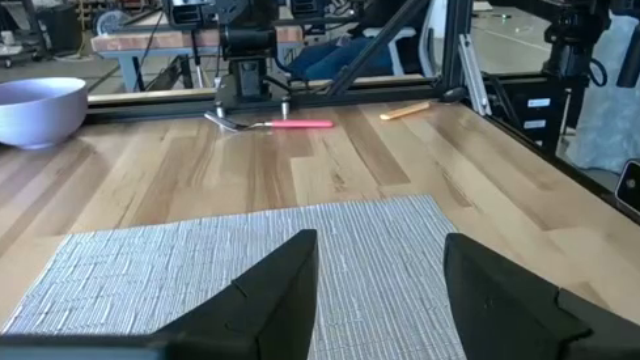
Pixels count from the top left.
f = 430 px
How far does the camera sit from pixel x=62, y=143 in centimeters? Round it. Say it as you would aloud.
Sixty-seven centimetres
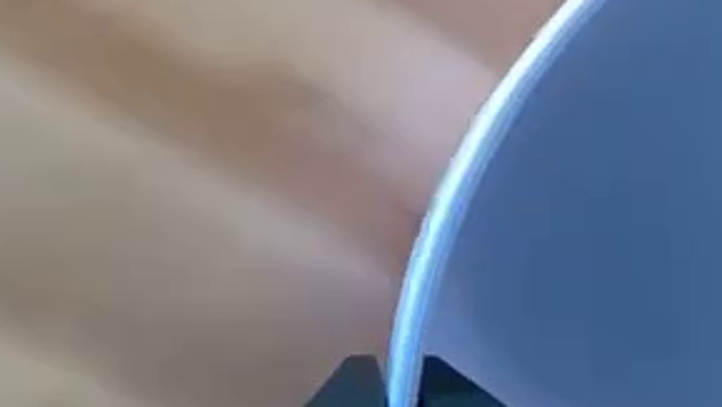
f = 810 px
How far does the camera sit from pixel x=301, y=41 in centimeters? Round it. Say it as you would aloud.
Fifteen centimetres
